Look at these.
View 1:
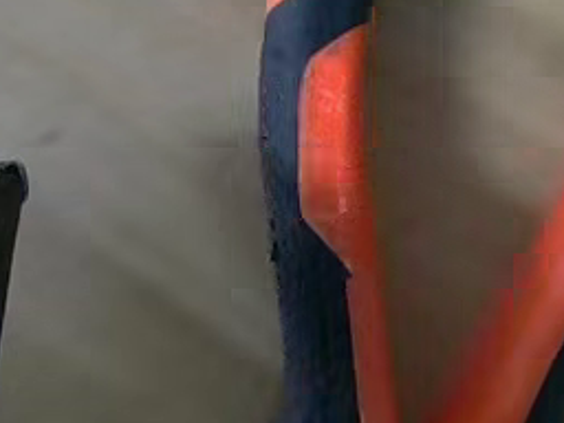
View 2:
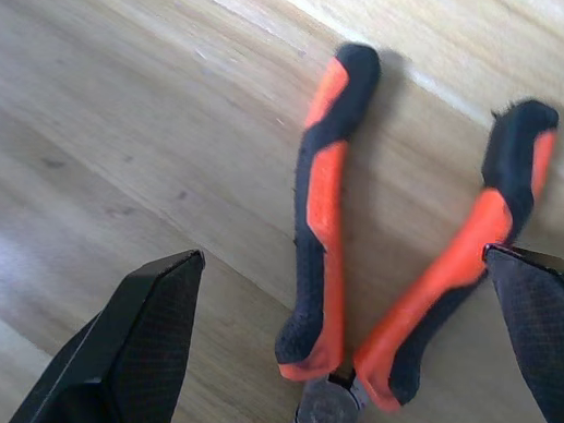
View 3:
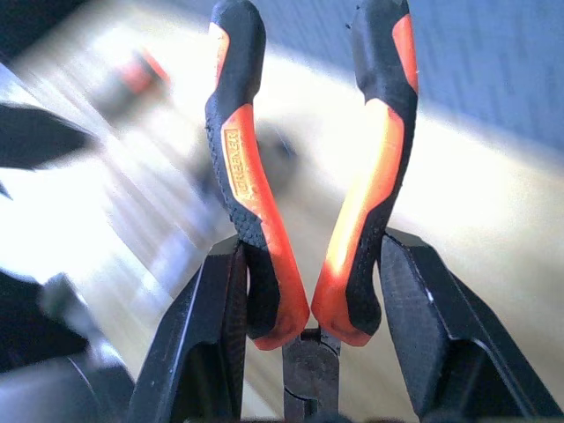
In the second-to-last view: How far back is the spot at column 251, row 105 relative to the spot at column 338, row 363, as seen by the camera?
21 mm

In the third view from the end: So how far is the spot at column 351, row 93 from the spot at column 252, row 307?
34 mm

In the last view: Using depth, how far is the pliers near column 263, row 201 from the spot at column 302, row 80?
271 mm

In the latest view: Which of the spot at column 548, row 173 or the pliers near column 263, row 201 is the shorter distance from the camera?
the pliers near column 263, row 201

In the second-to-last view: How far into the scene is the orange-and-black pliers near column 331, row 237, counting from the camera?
117 mm

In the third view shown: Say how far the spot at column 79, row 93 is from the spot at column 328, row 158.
374 mm

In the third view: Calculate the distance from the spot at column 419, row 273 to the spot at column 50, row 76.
620 mm

